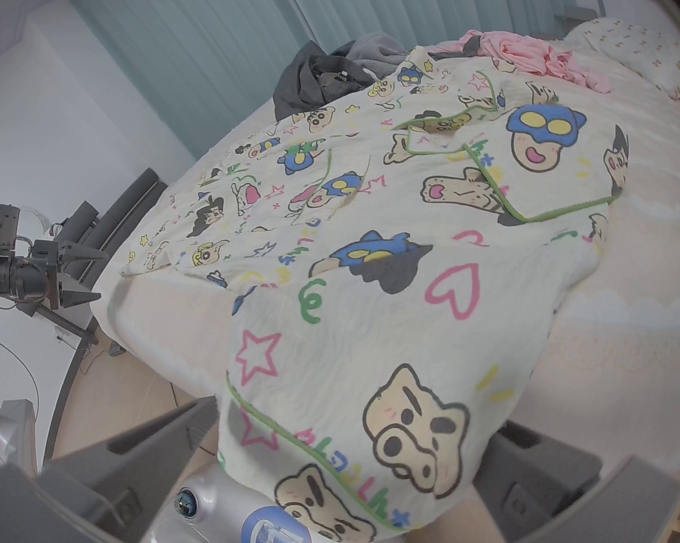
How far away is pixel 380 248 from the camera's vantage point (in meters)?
0.11

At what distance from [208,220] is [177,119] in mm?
2368

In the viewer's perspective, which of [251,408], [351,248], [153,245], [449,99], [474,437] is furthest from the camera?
[153,245]

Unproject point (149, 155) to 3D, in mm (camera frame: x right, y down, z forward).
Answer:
(-1746, -1139, 1530)

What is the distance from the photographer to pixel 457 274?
0.09 meters

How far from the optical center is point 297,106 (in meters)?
0.38

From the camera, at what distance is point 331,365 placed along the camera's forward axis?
0.282ft

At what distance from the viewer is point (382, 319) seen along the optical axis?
0.296ft

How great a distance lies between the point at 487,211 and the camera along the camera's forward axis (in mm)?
112

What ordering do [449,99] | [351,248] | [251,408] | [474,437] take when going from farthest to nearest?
[449,99] → [351,248] → [251,408] → [474,437]

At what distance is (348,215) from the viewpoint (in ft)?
0.48

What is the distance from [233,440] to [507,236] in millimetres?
167

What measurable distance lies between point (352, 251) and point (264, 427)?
0.09m

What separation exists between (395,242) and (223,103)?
2.18 metres

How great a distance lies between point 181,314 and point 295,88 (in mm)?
449

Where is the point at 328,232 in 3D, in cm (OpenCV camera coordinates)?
(-0.7, -2.5, 14.2)

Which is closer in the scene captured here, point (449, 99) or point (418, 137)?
point (418, 137)

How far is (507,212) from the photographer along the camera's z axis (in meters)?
0.11

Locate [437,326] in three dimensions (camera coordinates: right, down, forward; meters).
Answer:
(0.037, 0.020, 0.081)

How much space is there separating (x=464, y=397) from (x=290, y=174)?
0.739 ft

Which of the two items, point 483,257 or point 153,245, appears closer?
point 483,257

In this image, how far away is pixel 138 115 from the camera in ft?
4.40

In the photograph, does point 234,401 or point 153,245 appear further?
point 153,245
